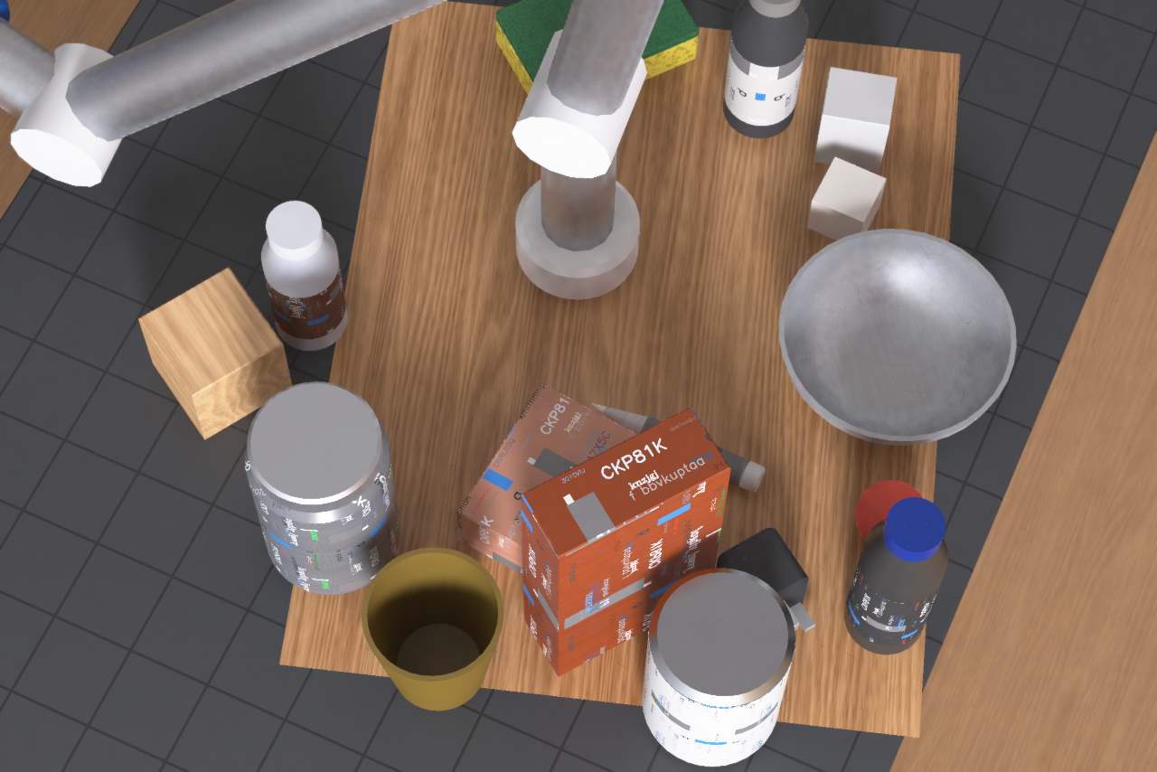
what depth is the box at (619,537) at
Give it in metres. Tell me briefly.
The box at (619,537) sits about 1.23 metres away.

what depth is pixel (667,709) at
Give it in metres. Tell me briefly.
Pixel (667,709) sits about 1.29 metres away.

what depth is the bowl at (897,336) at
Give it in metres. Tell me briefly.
The bowl at (897,336) sits about 1.46 metres away.

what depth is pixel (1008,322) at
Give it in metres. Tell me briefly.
Pixel (1008,322) sits about 1.42 metres away.

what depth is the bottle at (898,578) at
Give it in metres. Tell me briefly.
The bottle at (898,578) sits about 1.29 metres away.

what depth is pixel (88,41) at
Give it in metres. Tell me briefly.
Pixel (88,41) sits about 2.66 metres away.

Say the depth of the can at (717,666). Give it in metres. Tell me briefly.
Approximately 1.26 metres.

